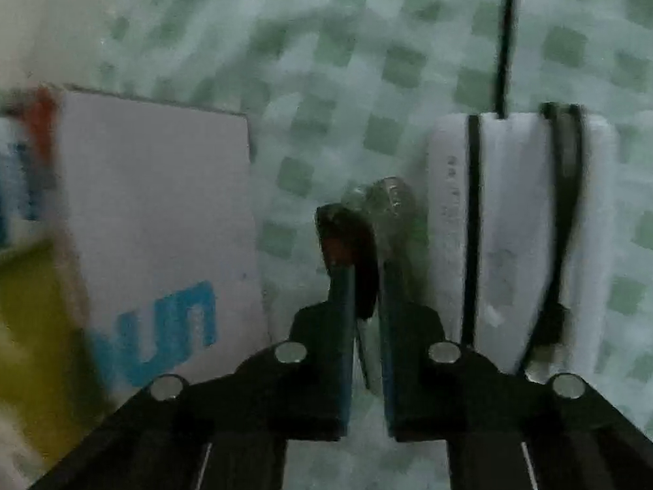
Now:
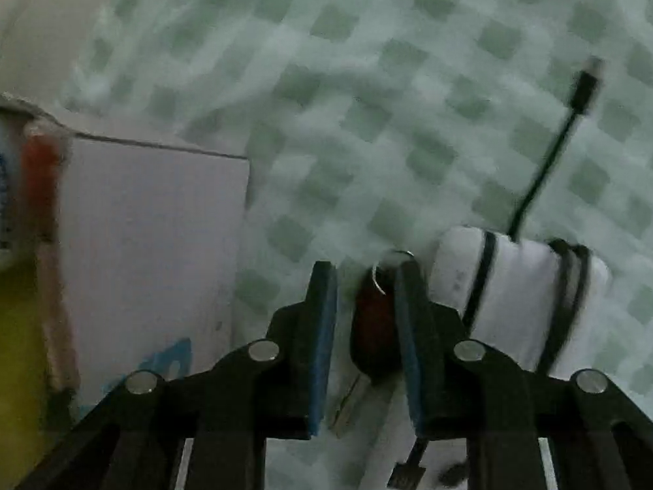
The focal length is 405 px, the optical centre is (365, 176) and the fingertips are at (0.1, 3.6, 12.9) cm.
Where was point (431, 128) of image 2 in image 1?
[395, 39]
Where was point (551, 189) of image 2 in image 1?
[521, 58]
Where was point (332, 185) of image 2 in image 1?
[321, 115]
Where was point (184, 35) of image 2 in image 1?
[168, 29]
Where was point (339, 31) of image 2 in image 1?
out of view
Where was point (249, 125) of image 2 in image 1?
[238, 85]
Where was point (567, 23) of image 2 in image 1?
out of view
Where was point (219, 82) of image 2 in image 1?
[204, 57]
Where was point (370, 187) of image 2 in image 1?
[355, 107]
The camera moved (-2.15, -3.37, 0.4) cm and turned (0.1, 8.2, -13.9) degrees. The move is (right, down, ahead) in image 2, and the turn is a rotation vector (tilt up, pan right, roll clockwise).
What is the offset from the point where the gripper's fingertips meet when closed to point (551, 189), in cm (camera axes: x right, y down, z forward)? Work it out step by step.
In image 1: (521, 58)
Lens distortion: large, but it mostly cancels out here
With the camera's turn undone = (521, 58) rotated by (-0.1, -8.2, 13.9) degrees = (480, 96)
Disparity in y = 96 − 189 = -93 px
Pixels from centre = 96 − 176 = -80 px
Depth = (focal length × move down − pixels from centre × move ahead) / disparity = (405 × (-3.37) − (-80) × 0.4) / (-93) = (-1364.85 − (-32)) / (-93) = -1332.85 / (-93) = 14.3 cm
Right of the camera ≈ 7.1 cm
Down from the camera ≈ 0.5 cm
From the fingertips = (right, down, depth) − fingertips = (7.1, 0.5, 14.3) − (0.1, 3.6, 12.9) = (7.0, -3.1, 1.4) cm
Is that point where the fingertips would close? no
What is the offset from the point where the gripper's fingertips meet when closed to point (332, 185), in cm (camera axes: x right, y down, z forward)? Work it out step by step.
In image 1: (321, 115)
Lens distortion: small
With the camera's turn undone = (321, 115) rotated by (-0.1, -8.2, 13.9) degrees = (278, 98)
Disparity in y = 98 − 185 = -87 px
Pixels from centre = 98 − 176 = -78 px
Depth = (focal length × move down − pixels from centre × move ahead) / disparity = (405 × (-3.37) − (-78) × 0.4) / (-87) = (-1364.85 − (-31.2)) / (-87) = -1333.65 / (-87) = 15.3 cm
Right of the camera = (x − centre x) × depth / focal length = (332 − 365) × 15.3 / 405 = -1.2 cm
Down from the camera = (y − centre y) × depth / focal length = (185 − 176) × 15.3 / 405 = 0.3 cm
From the fingertips = (right, down, depth) − fingertips = (-1.2, 0.3, 15.3) − (0.1, 3.6, 12.9) = (-1.3, -3.3, 2.4) cm
Is that point where the fingertips would close? no
